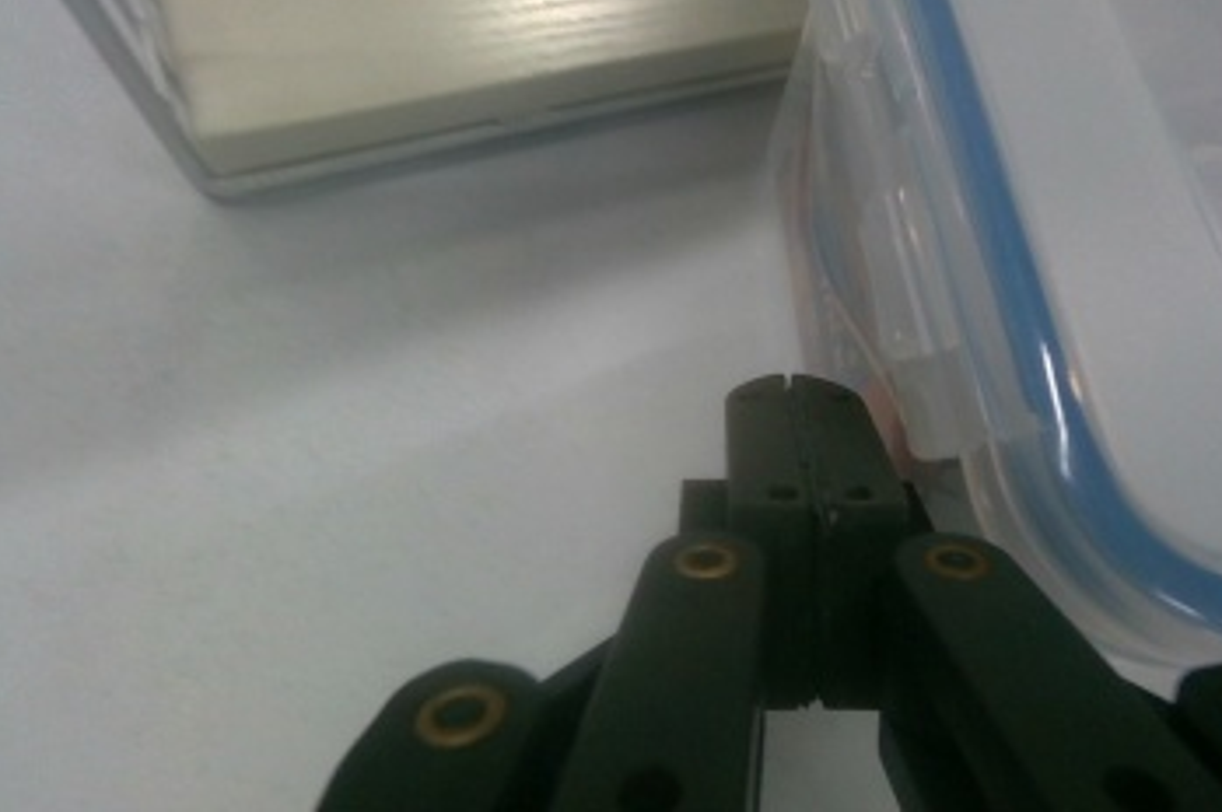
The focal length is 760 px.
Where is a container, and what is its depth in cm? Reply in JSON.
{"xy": [302, 75], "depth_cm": 13.9}
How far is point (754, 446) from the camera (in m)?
0.089
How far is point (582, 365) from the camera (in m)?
0.133
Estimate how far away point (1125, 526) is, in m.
0.079
